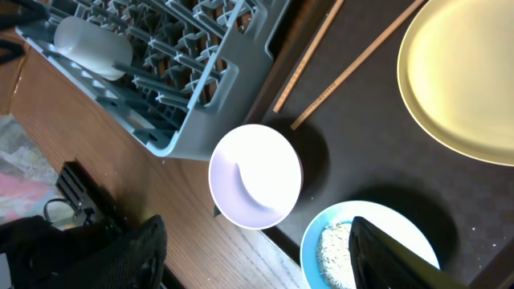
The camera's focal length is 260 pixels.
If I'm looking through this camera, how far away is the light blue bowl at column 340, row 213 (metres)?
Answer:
Somewhere near 0.277 metres.
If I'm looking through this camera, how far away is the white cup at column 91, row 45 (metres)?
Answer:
Somewhere near 0.367 metres.
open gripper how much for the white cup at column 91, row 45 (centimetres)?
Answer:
About 6.3 centimetres, judging by the image.
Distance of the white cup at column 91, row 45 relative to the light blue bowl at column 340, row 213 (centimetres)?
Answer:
They're about 39.7 centimetres apart.
